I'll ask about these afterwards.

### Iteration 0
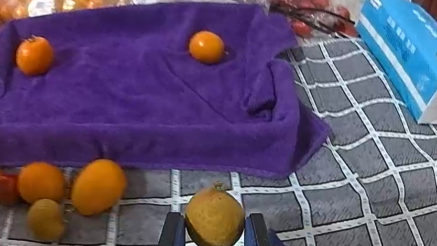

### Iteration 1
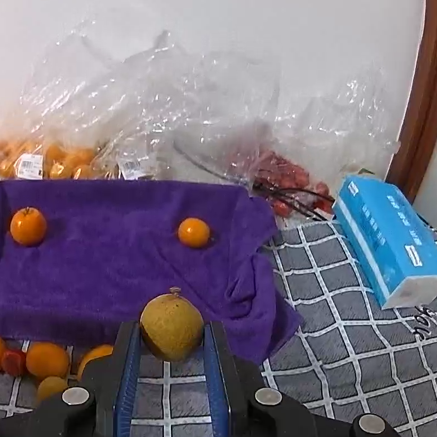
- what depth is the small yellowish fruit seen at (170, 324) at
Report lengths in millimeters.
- 113 mm.
